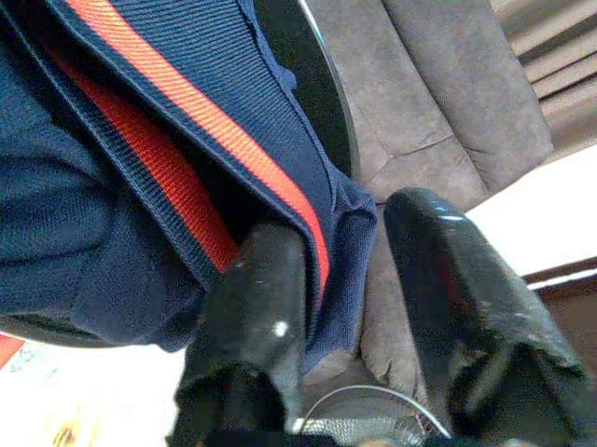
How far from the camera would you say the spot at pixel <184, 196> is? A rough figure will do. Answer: 0.09 meters.
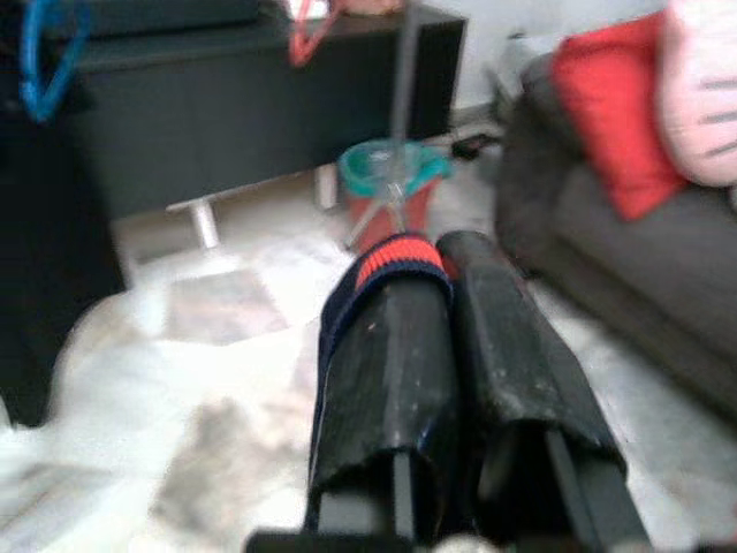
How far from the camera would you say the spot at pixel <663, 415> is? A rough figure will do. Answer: 0.95 meters.
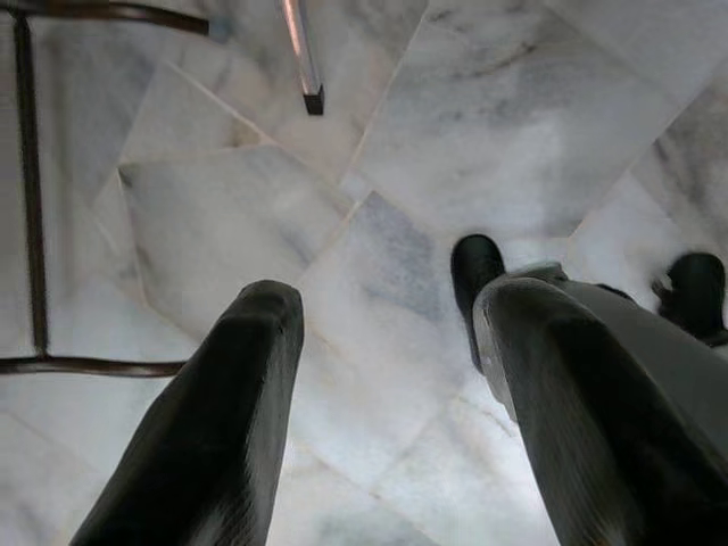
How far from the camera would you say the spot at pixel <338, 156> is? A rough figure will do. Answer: 0.63 meters.
